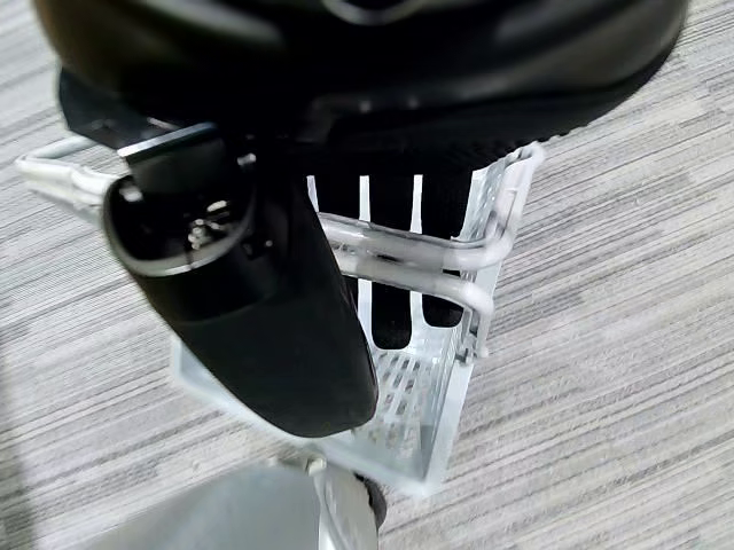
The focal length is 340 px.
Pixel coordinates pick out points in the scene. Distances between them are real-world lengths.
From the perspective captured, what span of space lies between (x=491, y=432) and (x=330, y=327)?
0.58m

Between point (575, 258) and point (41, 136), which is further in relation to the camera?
point (41, 136)

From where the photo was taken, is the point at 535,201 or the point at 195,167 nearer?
the point at 195,167

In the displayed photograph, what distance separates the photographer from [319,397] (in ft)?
0.26

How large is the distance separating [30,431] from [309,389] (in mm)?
823

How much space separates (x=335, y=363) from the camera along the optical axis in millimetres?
73

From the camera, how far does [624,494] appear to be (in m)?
0.53

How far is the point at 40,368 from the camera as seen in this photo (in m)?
0.63

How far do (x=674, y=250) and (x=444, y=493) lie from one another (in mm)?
562

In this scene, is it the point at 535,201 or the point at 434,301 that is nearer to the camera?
the point at 434,301

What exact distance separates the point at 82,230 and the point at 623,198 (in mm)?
1033

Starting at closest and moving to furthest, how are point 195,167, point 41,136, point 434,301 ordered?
point 195,167 → point 434,301 → point 41,136

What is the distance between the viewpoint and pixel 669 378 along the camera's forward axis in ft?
1.82

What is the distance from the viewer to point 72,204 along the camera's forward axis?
0.19 m

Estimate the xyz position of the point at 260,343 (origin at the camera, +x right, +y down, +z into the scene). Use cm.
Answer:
(-1.9, 1.0, 6.2)

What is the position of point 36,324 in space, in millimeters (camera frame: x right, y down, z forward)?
(-627, 74, 652)

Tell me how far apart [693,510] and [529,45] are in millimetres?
764

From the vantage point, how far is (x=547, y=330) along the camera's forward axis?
0.58m

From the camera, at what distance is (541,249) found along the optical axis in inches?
24.13

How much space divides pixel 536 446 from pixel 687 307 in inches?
13.49

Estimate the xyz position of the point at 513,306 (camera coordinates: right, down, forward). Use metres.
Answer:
(0.251, 0.035, 0.596)

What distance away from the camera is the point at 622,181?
0.63 meters

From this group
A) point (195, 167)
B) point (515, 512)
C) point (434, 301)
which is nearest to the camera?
point (195, 167)
